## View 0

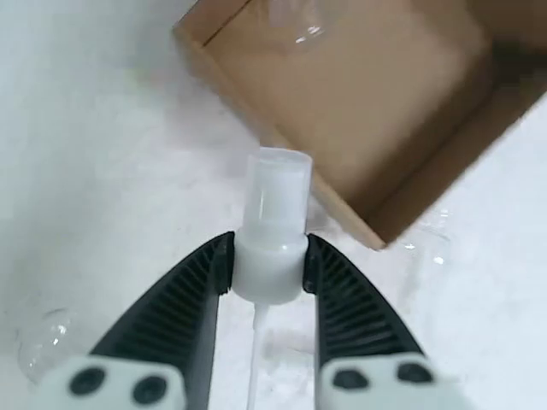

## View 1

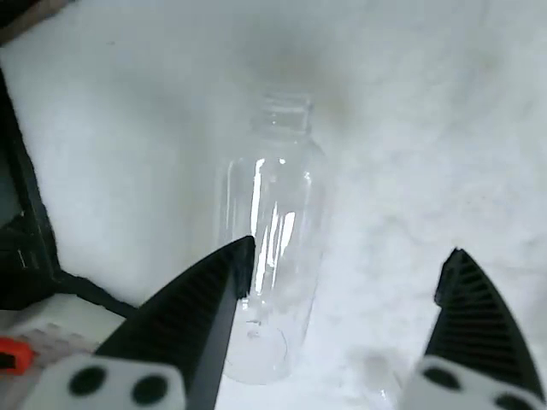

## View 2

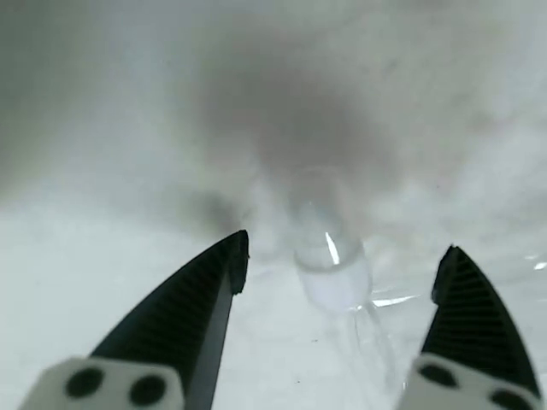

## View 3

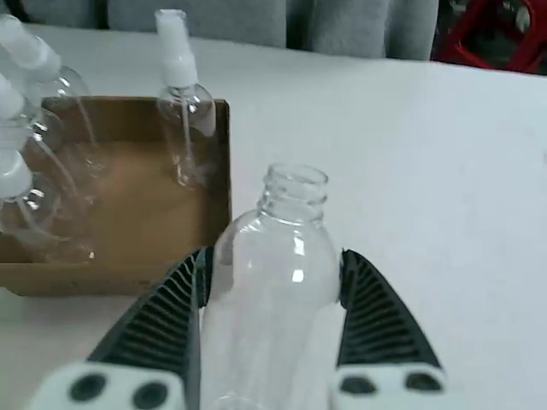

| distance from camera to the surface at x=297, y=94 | 16.9 inches. |
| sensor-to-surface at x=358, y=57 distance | 18.9 inches. |
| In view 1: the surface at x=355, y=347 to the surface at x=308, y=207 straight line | 3.4 inches. |
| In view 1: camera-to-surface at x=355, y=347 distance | 7.9 inches. |
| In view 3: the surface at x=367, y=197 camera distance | 14.6 inches. |
